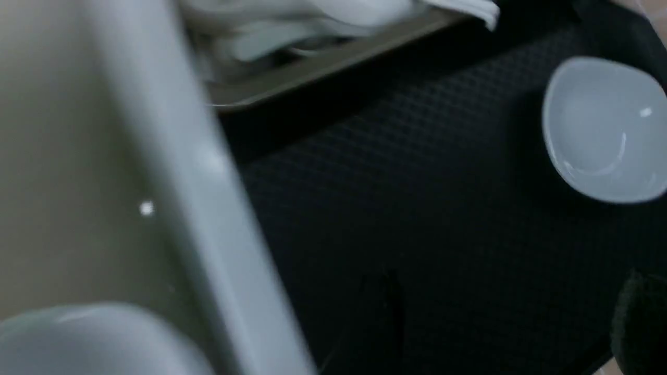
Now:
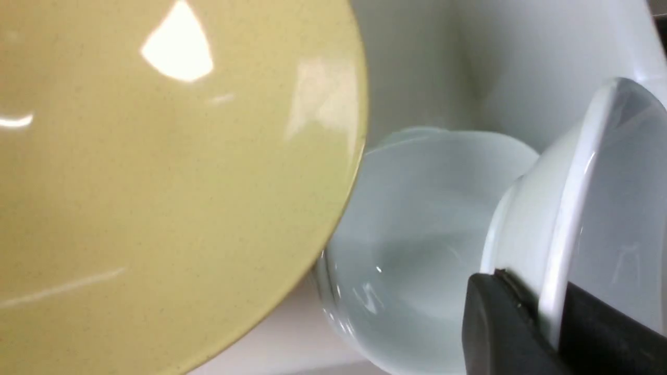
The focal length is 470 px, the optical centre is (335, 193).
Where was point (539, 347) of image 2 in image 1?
on the gripper
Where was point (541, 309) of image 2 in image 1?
on the gripper
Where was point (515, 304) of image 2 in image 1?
on the gripper
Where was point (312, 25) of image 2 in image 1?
out of view
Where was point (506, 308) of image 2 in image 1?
on the gripper
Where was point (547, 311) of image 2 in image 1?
on the gripper
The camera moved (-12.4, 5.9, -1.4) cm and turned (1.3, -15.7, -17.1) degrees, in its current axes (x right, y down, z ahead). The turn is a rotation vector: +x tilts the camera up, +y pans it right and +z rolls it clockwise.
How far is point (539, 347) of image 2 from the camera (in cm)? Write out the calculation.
In image 1: it moves with the camera, so can't triangulate
Depth ≈ 8.3 cm
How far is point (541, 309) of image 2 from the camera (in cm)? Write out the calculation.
In image 1: it moves with the camera, so can't triangulate
Depth ≈ 9.7 cm
